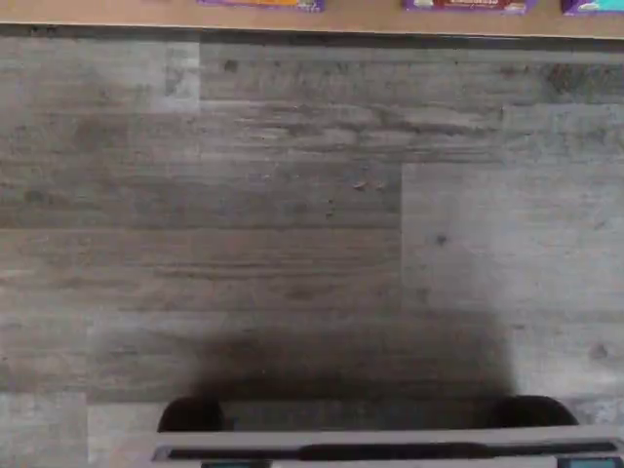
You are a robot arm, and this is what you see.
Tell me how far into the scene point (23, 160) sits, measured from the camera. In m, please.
Around 0.714 meters.
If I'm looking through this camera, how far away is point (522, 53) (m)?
0.734 meters from the camera.
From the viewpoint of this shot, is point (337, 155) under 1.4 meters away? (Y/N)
Y
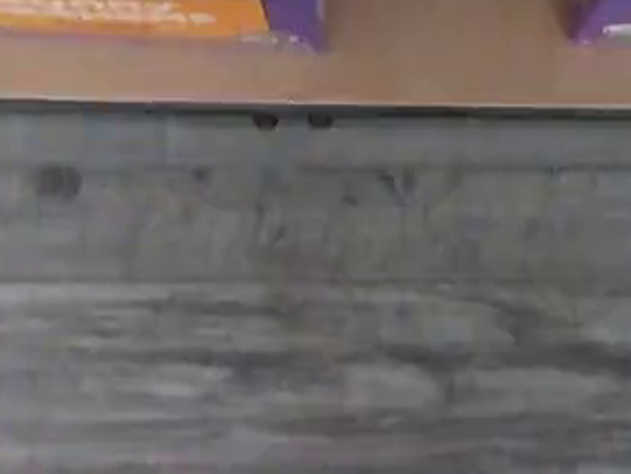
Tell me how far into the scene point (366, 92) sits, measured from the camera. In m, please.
Around 0.474 meters.
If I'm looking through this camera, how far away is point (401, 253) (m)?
0.539 meters from the camera.
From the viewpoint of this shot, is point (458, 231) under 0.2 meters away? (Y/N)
N
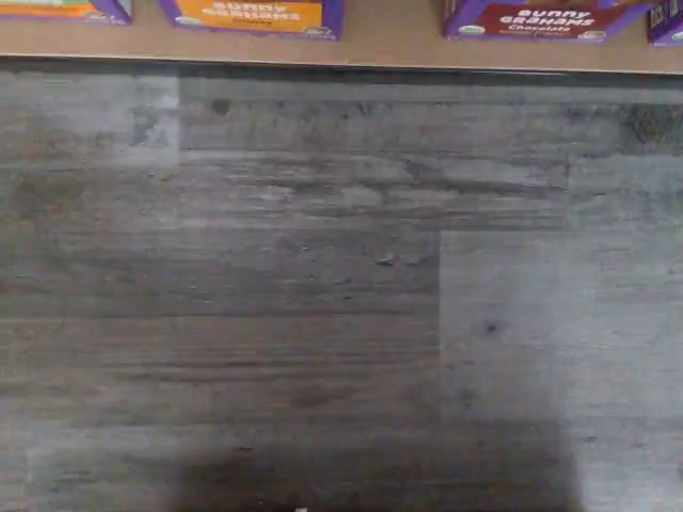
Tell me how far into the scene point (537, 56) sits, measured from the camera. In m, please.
Around 0.558 meters.
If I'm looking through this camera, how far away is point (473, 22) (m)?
0.509 meters from the camera.
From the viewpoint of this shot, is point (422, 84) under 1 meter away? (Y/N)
Y
